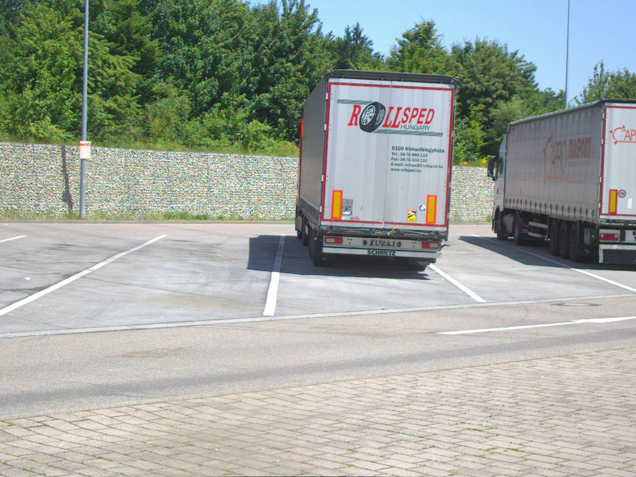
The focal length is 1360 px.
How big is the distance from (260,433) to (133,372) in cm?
407

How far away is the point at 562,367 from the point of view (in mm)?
11875

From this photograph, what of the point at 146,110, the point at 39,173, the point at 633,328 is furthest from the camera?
the point at 146,110

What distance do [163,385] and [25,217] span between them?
114 ft

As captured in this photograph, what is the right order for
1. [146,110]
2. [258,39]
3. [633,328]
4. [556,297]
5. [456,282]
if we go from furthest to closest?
[258,39], [146,110], [456,282], [556,297], [633,328]

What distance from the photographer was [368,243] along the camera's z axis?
26932 millimetres

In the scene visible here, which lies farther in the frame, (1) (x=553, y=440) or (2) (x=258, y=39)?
(2) (x=258, y=39)

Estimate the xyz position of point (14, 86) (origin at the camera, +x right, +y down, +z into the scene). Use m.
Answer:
(-11.44, -5.69, 51.28)

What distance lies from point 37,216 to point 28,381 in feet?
116

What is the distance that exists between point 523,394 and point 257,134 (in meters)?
48.5

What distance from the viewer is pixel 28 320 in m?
17.1

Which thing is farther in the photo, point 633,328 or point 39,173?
point 39,173

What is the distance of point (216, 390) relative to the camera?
35.7 ft

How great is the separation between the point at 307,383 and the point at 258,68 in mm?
47547

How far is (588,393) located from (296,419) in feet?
9.10

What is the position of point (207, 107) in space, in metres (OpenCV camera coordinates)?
(-4.59, -5.44, 56.63)

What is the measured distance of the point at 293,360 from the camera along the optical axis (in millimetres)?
13323

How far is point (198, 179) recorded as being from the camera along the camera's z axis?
172ft

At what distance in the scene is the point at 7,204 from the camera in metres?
46.0

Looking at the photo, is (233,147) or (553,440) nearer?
(553,440)

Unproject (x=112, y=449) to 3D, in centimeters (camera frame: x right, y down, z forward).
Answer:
(-116, 119, 769)

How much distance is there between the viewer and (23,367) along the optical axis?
12244 millimetres

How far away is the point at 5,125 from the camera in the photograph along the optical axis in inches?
1921
